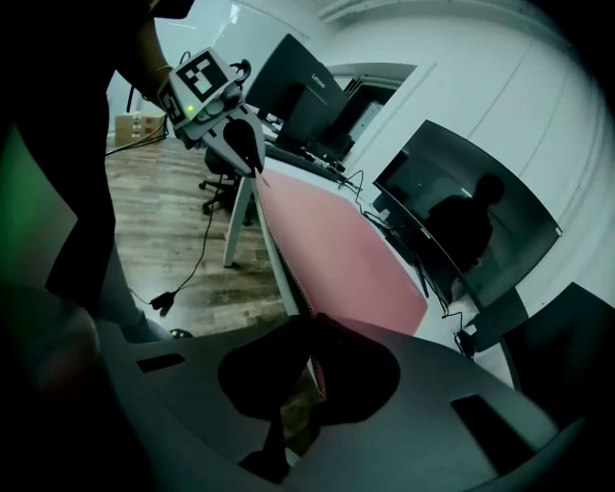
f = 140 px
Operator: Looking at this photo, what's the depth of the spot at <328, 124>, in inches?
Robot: It's 29.1 inches away.
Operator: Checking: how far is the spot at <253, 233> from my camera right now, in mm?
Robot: Approximately 1239 millimeters.
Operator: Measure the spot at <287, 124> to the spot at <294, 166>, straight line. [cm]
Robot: Straight line: 26.0 centimeters.
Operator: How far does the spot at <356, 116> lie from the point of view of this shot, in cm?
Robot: The camera is 112.4 centimeters from the spot at <356, 116>.
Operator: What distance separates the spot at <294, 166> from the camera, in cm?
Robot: About 48.7 centimeters.
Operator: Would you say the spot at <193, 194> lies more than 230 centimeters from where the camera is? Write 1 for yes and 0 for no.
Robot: 0
